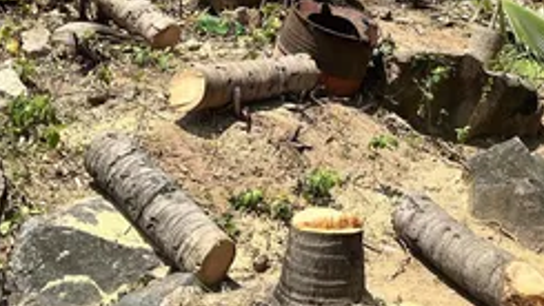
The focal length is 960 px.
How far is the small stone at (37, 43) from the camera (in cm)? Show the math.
Endpoints: (20, 41), (51, 41)
Real span ≈ 22.1 cm
Span in pixels = 51 - 20 = 31 px
Distance = focal length * real span / span in pixels = 960 * 22.1 / 31 = 684.4 cm
